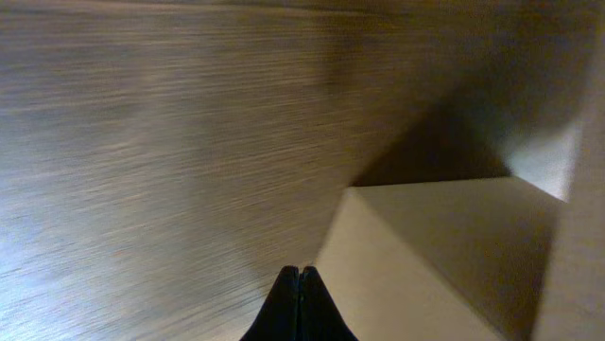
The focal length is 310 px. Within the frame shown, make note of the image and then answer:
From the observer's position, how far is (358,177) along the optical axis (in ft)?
0.549

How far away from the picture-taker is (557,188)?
34.6 cm

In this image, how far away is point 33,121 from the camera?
8.6 centimetres

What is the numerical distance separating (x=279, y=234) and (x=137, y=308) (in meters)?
0.074

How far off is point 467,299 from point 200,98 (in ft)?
0.386

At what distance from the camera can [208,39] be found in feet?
0.315

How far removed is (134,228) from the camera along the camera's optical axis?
0.391ft

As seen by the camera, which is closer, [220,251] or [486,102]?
[220,251]

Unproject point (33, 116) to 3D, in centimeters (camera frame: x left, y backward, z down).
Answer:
(7.6, -8.5, -1.5)

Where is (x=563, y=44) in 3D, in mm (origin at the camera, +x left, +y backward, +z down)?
(-167, -194, -82)

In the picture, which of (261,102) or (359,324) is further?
(359,324)

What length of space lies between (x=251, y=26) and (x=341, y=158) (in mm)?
76

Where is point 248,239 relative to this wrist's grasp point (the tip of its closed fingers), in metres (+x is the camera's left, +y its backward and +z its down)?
(0.026, -0.057, 0.000)

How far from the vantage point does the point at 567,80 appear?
22.3 centimetres

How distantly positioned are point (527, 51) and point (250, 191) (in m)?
0.180

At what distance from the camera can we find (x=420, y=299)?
0.410ft

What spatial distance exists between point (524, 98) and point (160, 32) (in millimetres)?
225

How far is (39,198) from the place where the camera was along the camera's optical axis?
0.318 feet

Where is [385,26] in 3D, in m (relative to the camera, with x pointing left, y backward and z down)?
(-0.033, -0.124, -0.059)

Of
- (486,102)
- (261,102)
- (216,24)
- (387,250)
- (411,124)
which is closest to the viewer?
(216,24)

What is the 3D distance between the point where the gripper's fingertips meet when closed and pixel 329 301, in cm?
2.7

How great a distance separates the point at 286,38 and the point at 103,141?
70 millimetres

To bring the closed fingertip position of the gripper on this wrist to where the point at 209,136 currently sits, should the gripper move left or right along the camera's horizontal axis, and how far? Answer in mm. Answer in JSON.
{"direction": "left", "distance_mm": 34}

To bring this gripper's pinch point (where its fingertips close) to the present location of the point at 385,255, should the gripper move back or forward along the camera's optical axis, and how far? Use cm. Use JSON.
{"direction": "forward", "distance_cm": 4.8}

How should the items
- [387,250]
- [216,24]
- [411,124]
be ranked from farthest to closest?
[411,124], [387,250], [216,24]

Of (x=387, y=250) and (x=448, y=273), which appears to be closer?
(x=448, y=273)

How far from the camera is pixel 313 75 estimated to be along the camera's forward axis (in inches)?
4.75
